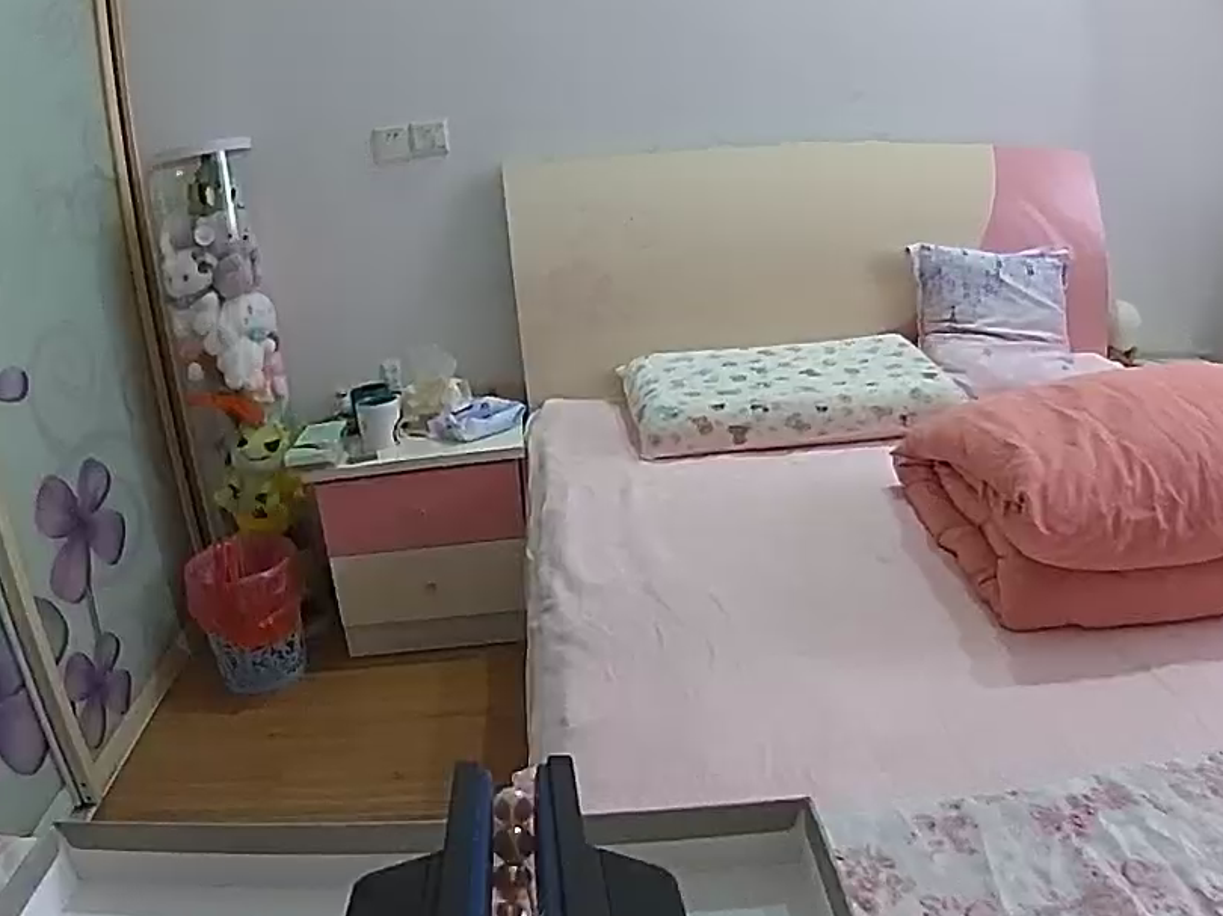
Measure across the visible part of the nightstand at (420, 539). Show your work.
Actual span ≈ 46.8 cm
Edge pixels: (411, 438), (430, 648)
Span in the image = √((430 − 411)² + (648 − 438)²) = 211 px
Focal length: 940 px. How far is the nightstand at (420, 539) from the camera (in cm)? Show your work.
Depth = focal length × actual span / span in the image = 940 × 46.8 / 211 = 208.5 cm
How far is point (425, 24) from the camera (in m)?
1.88
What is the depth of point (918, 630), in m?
1.08
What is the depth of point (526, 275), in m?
2.03
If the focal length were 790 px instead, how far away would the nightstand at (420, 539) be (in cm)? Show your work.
Depth = focal length × actual span / span in the image = 790 × 46.8 / 211 = 175.2 cm
